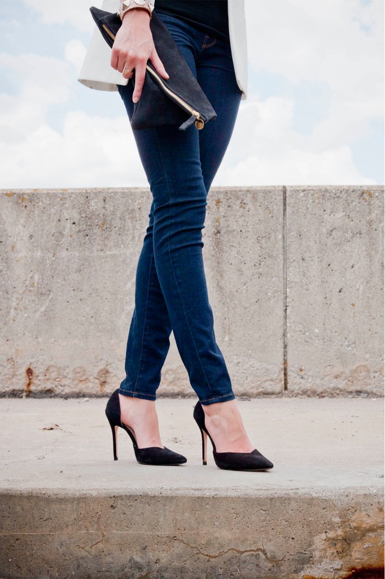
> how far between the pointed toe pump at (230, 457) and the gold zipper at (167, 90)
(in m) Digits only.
0.79
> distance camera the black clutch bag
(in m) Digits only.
1.90
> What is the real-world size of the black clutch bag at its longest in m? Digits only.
0.34
